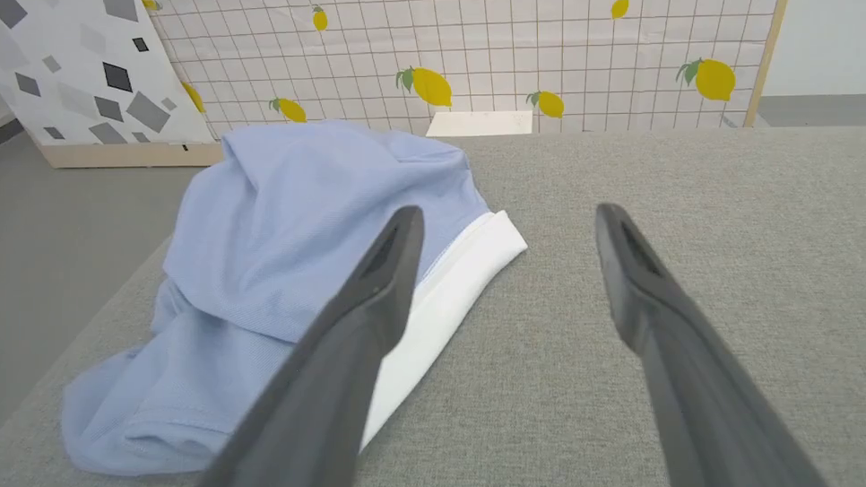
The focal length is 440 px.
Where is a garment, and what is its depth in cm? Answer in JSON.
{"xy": [297, 240], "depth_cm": 25.1}
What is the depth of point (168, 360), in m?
0.20
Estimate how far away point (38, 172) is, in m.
1.21
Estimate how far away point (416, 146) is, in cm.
34.4
